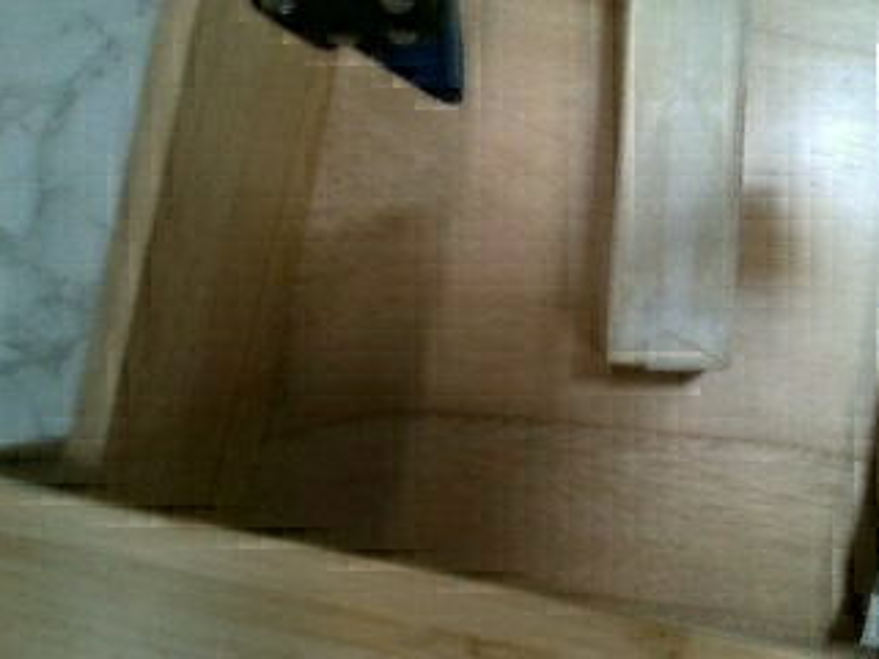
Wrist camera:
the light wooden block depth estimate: 21.8 centimetres
